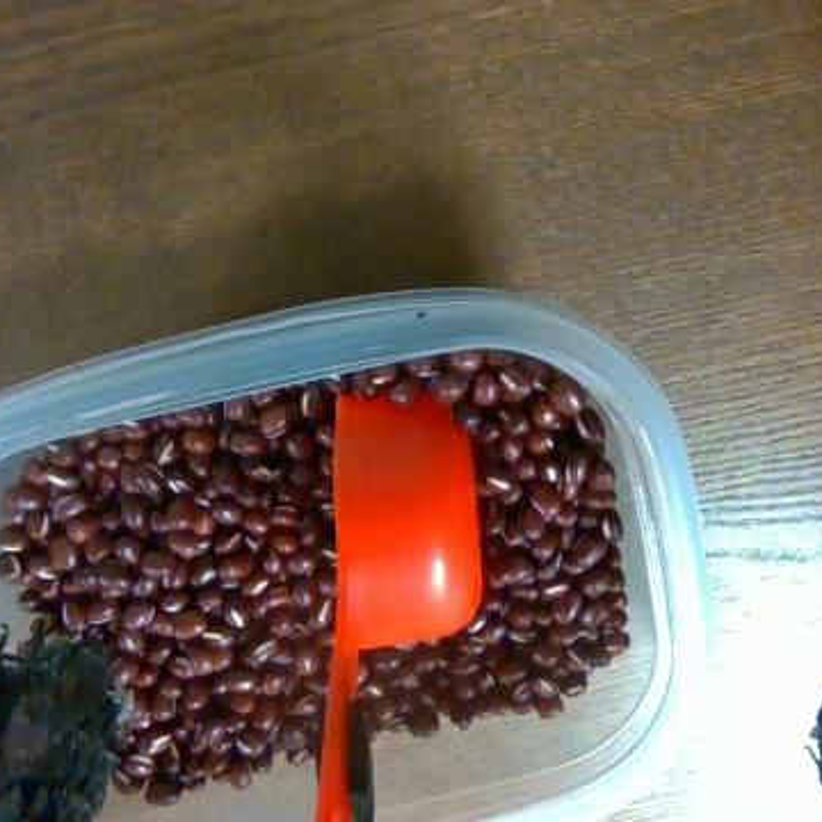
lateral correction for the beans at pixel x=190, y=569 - left: 6.5 centimeters
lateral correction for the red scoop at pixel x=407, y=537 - left: 1.5 centimeters
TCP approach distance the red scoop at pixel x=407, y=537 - 5.2 centimeters
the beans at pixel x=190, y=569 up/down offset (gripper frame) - down: 3.1 centimeters
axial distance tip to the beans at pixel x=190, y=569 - 6.4 centimeters
